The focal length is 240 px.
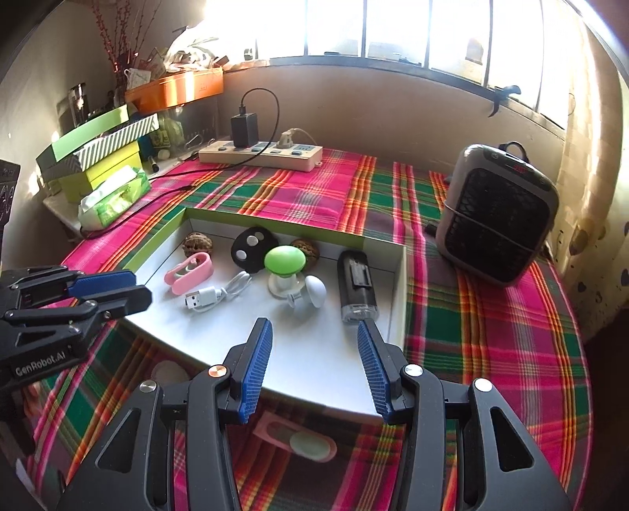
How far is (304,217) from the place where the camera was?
11.37 inches

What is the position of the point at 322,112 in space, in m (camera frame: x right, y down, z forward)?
(0.023, -0.355, 0.490)

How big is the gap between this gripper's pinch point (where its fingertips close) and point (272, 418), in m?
0.060

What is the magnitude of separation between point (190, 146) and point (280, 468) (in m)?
0.659

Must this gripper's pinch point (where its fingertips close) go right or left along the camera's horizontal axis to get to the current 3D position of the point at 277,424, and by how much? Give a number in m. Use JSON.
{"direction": "left", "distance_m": 0.021}

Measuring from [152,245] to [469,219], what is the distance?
0.313 metres

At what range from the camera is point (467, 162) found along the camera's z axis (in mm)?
176

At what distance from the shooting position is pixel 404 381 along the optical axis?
7.4 cm

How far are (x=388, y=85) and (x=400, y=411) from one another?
1.838 ft

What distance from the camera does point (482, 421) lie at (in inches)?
1.82

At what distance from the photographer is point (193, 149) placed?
515 mm

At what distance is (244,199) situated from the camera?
322mm

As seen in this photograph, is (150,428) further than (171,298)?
No

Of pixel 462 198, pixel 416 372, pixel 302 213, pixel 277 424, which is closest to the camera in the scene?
pixel 416 372

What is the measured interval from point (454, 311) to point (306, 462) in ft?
0.582

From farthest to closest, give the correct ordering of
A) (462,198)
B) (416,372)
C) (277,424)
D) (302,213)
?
1. (302,213)
2. (462,198)
3. (277,424)
4. (416,372)

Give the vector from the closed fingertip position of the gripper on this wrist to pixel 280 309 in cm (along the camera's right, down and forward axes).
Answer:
(-2.7, 0.1, 6.7)

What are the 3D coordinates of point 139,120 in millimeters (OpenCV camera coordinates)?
(-361, -299, 342)

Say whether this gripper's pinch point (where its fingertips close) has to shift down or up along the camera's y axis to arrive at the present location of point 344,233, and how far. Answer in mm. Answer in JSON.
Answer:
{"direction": "up", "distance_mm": 64}

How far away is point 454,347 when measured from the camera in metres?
0.169

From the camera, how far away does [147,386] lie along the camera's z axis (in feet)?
0.201

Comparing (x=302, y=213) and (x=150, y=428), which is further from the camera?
(x=302, y=213)

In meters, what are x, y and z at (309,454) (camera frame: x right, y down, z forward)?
(-0.001, 0.104, 0.102)

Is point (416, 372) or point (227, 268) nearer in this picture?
point (416, 372)

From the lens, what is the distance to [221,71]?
443mm

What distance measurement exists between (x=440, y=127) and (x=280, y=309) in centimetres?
50.0

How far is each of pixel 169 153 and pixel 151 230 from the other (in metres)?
0.350
